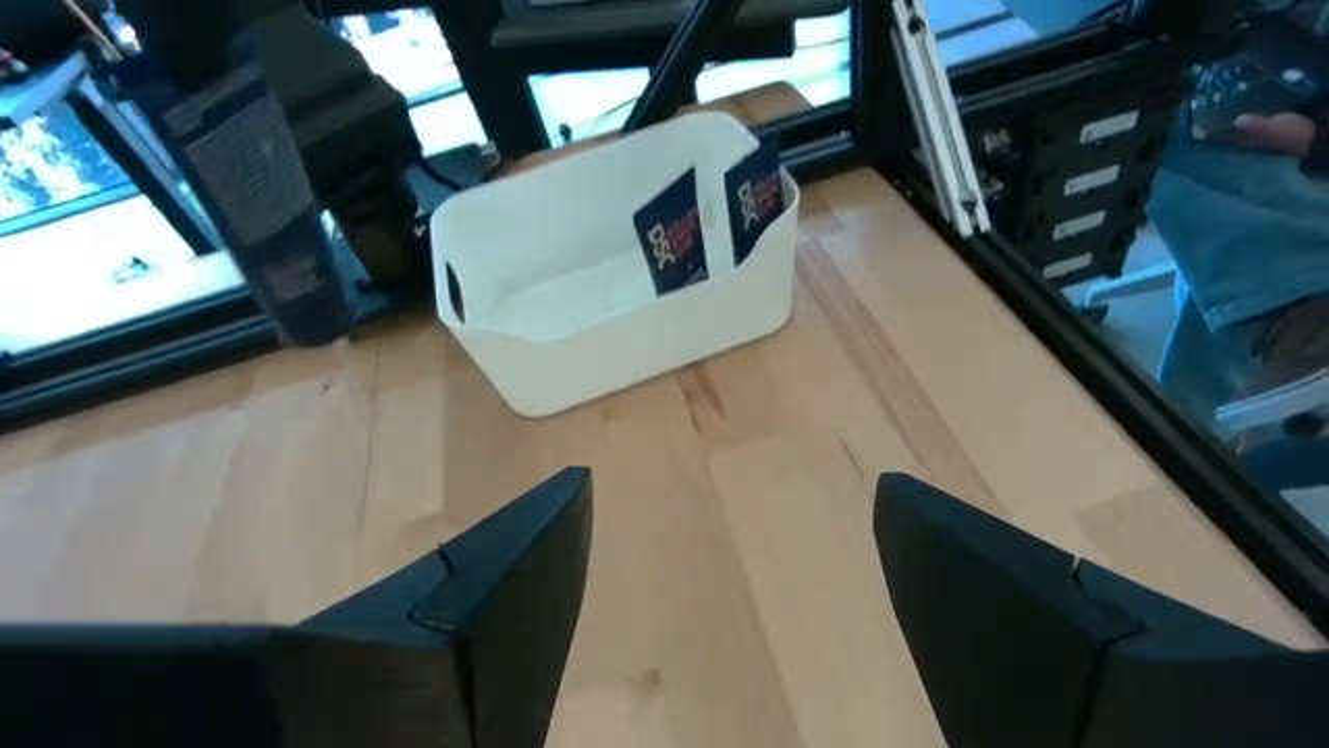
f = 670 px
max dimension of the thin dark blue packet located at [667, 221] (centimeters): 5.4
the thin dark blue packet located at [667, 221] depth (centimeters): 33.3
